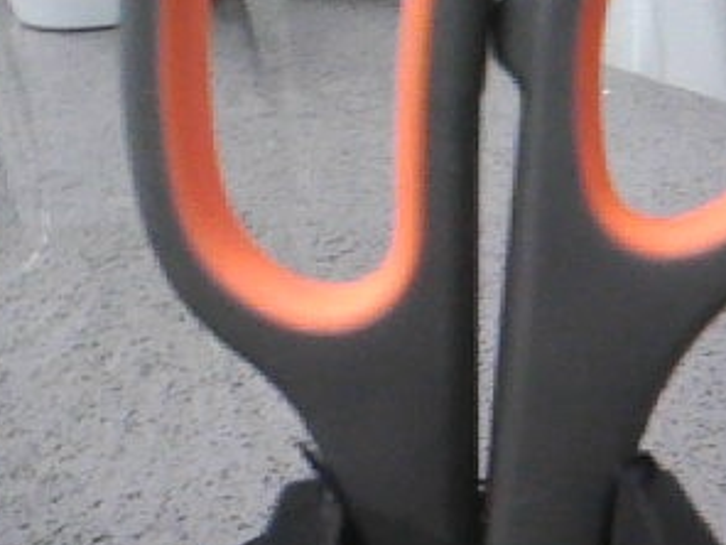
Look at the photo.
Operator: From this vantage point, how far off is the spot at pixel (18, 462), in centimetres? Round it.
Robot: 37 centimetres
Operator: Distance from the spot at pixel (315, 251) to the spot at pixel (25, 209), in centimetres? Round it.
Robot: 15 centimetres
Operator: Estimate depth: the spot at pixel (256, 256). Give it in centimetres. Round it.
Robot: 12 centimetres
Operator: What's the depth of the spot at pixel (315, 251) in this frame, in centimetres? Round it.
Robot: 47 centimetres
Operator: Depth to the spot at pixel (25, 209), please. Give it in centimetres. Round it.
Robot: 55 centimetres
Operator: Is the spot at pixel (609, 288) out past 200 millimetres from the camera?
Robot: nope
